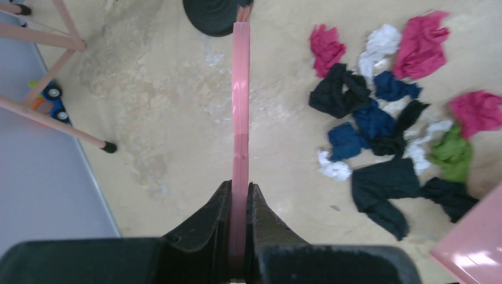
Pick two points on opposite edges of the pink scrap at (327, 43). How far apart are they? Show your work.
Physical size ≈ 5.3 cm
Opposite edges: (324, 24), (331, 66)
Apparent size = sqrt((331 - 324)^2 + (66 - 24)^2) = 43 px
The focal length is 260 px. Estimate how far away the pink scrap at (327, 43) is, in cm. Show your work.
Depth = focal length * physical size / apparent size = 260 * 5.3 / 43 = 32.0 cm
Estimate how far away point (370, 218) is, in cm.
35.3
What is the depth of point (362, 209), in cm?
34.7
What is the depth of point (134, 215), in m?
0.508
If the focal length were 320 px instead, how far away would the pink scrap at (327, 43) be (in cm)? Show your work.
Depth = focal length * physical size / apparent size = 320 * 5.3 / 43 = 39.4 cm
